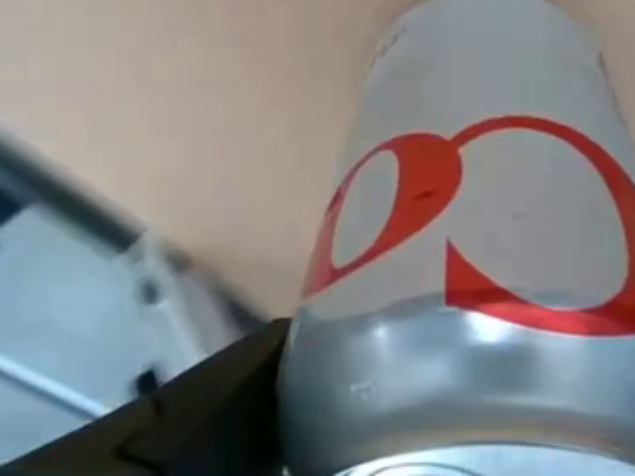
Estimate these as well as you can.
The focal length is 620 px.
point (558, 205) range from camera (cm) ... 7.2
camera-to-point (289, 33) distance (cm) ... 13.1
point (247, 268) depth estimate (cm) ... 17.4
